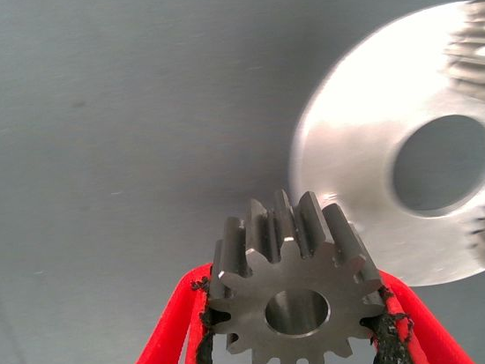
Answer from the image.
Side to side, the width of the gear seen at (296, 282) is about 38 mm.
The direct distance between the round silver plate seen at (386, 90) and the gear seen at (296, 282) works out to 102 mm.
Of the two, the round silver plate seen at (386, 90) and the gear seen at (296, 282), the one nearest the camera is the gear.
